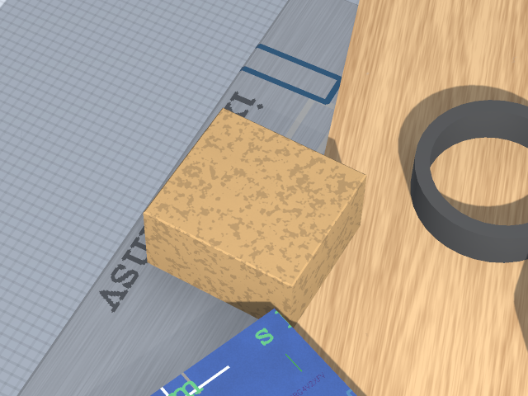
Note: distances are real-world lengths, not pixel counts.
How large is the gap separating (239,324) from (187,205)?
0.070 meters

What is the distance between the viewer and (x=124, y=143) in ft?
5.444

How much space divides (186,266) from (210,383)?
7.8 cm

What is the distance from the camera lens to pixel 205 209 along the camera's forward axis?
762 millimetres

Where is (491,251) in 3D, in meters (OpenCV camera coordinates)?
(0.121, 0.028, 0.796)

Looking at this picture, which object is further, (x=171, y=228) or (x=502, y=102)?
(x=502, y=102)

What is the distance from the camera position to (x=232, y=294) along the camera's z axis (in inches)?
30.57

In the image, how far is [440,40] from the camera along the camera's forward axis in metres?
0.893

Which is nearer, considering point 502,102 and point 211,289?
point 211,289

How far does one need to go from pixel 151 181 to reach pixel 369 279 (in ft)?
2.804

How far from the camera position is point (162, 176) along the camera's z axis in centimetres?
163.6

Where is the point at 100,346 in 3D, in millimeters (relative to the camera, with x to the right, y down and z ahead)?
(-84, 76, 773)

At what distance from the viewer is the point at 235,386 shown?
725mm

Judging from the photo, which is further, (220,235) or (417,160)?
(417,160)

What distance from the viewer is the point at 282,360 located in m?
0.733

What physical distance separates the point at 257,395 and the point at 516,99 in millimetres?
258

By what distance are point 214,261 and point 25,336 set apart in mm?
798

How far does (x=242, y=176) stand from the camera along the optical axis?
77.4 cm

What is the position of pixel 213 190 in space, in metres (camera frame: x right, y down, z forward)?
(-0.026, -0.004, 0.769)

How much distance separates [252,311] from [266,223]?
5.1cm

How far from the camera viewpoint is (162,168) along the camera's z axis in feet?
5.385
